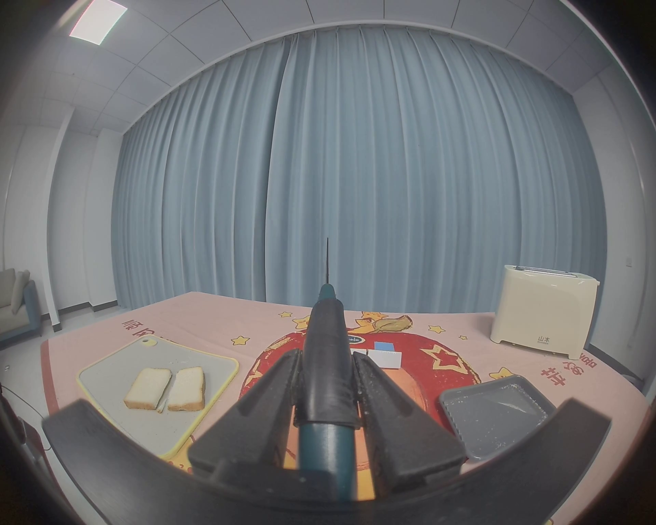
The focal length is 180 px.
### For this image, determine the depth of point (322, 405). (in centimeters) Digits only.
5.2

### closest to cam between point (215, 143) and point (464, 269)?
point (464, 269)

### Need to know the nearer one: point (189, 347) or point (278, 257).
point (189, 347)

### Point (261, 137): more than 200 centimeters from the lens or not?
No.

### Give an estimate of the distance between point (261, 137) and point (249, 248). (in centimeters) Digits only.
72.8

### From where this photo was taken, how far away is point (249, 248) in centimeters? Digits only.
106.7

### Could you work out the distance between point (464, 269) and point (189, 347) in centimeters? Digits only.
120.7

